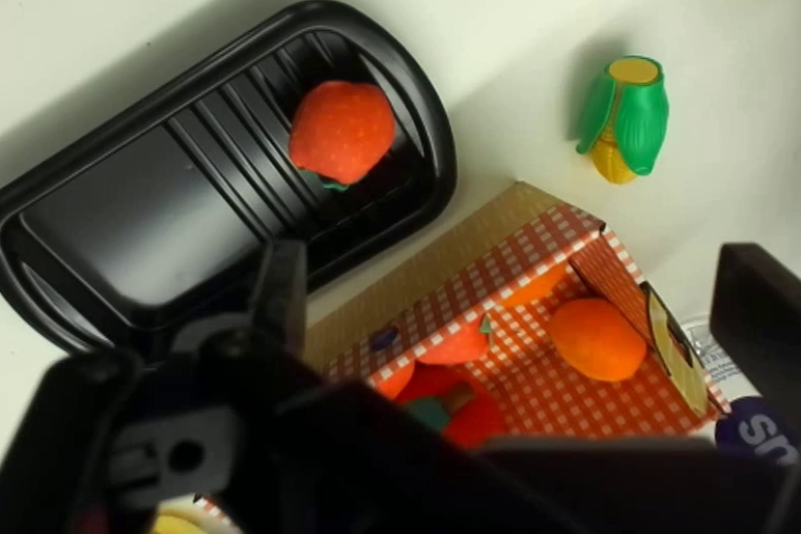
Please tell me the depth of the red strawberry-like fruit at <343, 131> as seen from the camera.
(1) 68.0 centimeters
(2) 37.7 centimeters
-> (2)
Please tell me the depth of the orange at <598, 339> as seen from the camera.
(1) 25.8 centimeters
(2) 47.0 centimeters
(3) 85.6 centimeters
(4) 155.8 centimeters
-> (2)
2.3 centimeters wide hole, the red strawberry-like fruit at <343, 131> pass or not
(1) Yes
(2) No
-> (2)
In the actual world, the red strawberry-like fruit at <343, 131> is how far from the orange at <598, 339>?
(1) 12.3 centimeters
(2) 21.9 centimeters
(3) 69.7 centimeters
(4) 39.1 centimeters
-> (2)
